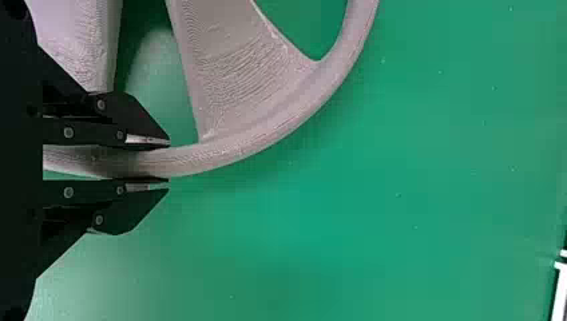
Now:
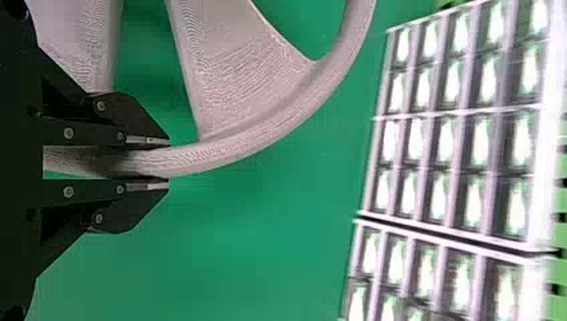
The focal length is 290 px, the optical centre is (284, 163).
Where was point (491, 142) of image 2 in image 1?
out of view
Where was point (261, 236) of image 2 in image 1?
[429, 277]
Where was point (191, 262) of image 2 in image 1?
[347, 306]
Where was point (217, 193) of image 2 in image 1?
[378, 219]
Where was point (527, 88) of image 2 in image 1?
out of view
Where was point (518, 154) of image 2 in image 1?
out of view
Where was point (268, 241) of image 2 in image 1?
[437, 285]
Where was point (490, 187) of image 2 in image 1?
out of view
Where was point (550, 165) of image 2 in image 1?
out of view
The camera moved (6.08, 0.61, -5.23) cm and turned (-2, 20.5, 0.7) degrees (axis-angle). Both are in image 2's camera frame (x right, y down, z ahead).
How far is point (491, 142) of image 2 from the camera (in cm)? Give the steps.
Same point in image 1: out of view, so can't triangulate
Estimated depth ≈ 35.1 cm
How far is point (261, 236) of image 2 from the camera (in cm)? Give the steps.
Same point in image 1: (429, 277)
Lens distortion: small
Corrected for the turn = (429, 277) rotated by (2, -20.5, -0.7) degrees = (315, 254)
Parallax in x = 315 - 261 = 54 px
Pixels from centre = 315 - 284 = 31 px
Depth = (focal length * move right - pixels from centre * move ahead) / parallax = (290 * 6.08 - 31 * (-5.23)) / 54 = (1763.2 - (-162.13)) / 54 = 1925.33 / 54 = 35.7 cm
